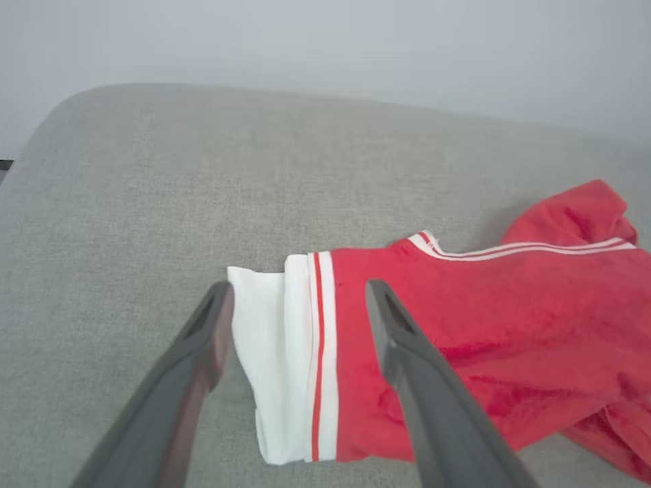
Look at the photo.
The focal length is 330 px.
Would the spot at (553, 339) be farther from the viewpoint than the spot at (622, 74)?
no

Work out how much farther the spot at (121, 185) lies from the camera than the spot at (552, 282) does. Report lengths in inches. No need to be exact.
2

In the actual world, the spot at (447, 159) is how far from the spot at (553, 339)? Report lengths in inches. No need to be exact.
8

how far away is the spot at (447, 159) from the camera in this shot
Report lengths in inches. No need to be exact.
13

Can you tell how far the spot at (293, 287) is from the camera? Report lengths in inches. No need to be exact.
9

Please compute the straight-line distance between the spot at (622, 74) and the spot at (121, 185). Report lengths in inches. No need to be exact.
29

